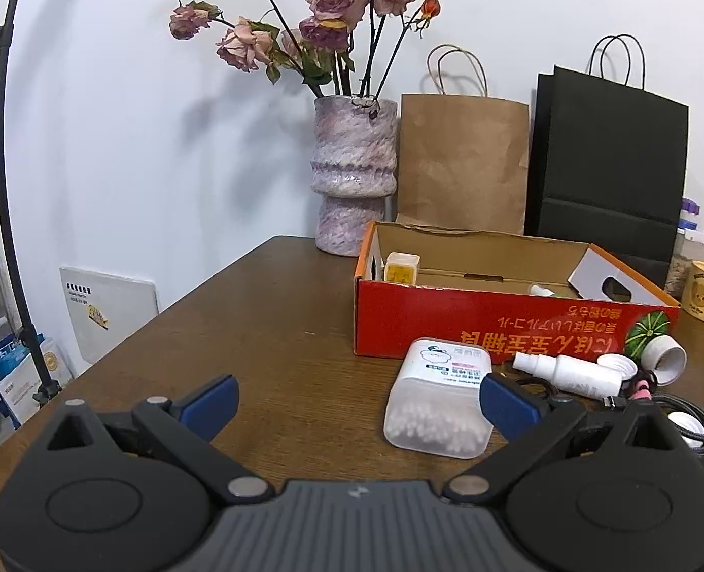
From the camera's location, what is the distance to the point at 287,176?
0.674 metres

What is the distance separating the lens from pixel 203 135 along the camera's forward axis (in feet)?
2.227

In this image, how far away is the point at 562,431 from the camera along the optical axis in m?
0.075

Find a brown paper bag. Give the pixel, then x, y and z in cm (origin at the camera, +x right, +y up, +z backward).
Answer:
(463, 162), at (16.9, 18.7, -53.6)

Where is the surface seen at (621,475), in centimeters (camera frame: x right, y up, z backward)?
(5.1, -3.6, -5.2)

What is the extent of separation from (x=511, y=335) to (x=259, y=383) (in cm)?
20.9

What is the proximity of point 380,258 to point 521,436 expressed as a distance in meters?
0.435

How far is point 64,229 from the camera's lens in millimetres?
857

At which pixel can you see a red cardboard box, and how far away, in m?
[463, 323], 0.298 m

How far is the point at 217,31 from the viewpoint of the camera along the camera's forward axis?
593mm

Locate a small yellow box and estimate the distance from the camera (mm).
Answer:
[401, 267], 458 mm

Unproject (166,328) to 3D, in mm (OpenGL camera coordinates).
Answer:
(-187, -43, -348)

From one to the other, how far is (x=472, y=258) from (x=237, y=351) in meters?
0.340

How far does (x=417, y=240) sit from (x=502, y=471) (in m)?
0.459

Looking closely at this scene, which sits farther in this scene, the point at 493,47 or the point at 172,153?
the point at 172,153

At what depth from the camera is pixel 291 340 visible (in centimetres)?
34.5

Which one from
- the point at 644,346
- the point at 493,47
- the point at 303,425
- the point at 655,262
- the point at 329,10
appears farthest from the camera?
the point at 493,47

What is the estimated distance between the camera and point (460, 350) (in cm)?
25.9

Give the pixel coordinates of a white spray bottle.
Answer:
(568, 373)

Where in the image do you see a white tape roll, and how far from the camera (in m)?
(664, 356), 0.278 m

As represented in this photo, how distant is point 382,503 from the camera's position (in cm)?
5.5

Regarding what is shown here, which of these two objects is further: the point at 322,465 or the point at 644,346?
the point at 644,346

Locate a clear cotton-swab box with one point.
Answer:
[438, 395]
